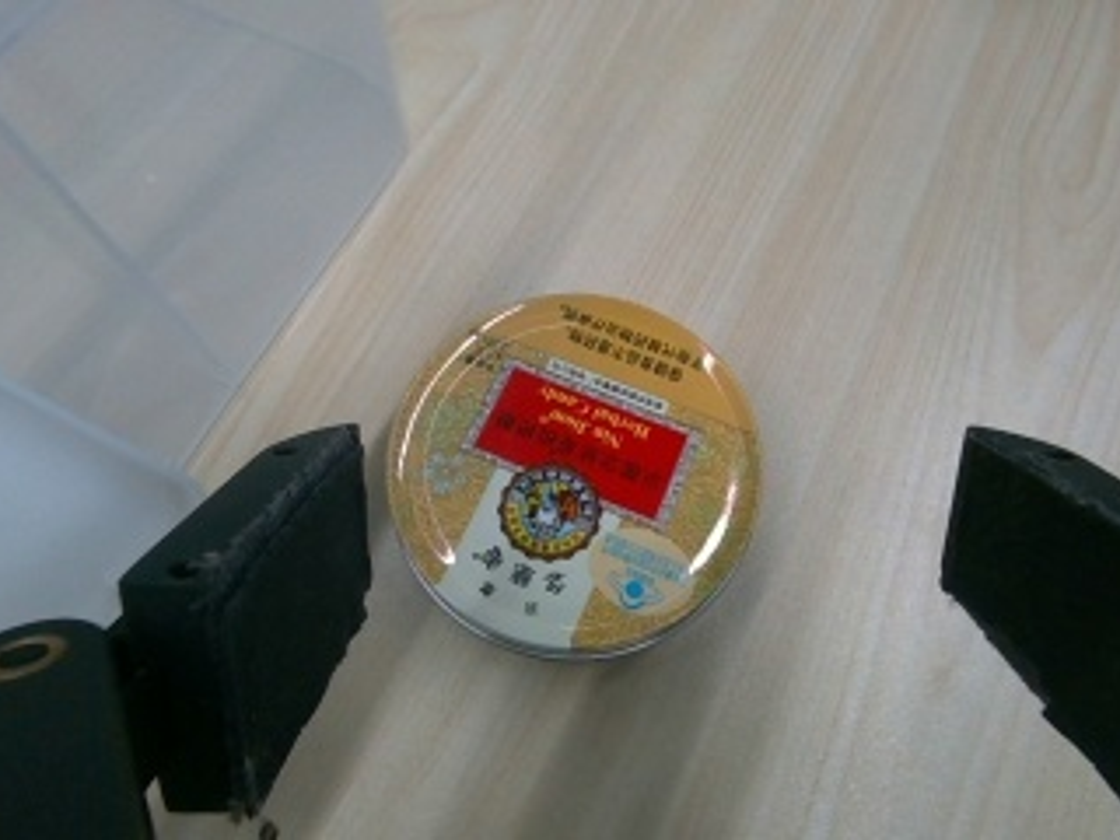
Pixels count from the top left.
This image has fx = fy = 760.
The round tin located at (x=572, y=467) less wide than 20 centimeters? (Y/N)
Y.
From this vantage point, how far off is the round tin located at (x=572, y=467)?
That's 14.2 centimeters.
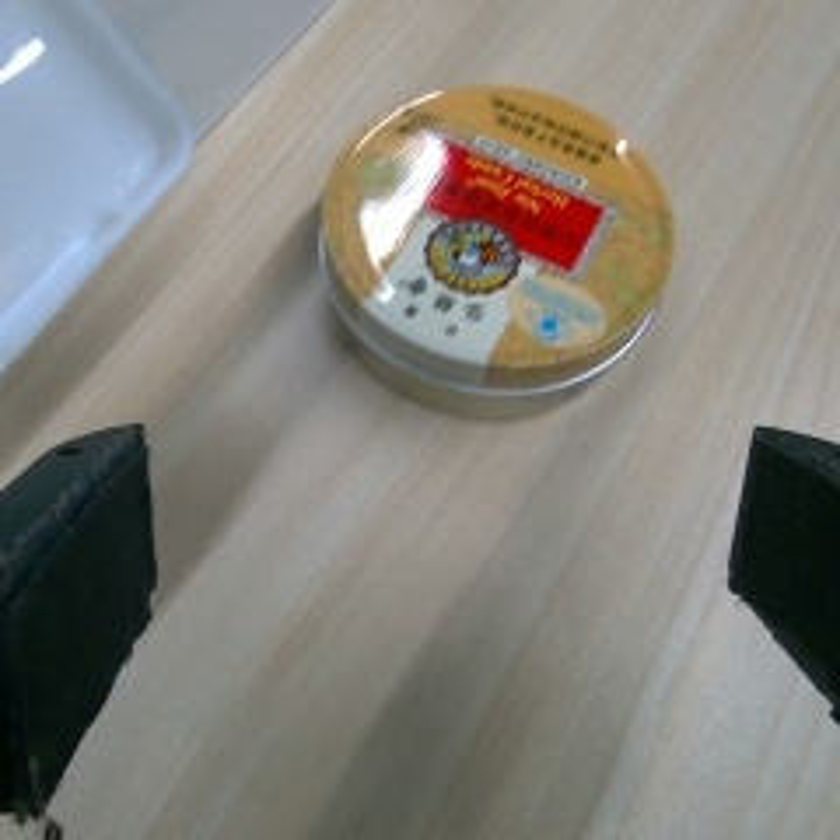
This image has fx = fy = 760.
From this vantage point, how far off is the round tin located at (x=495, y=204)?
That's 15.2 centimeters.
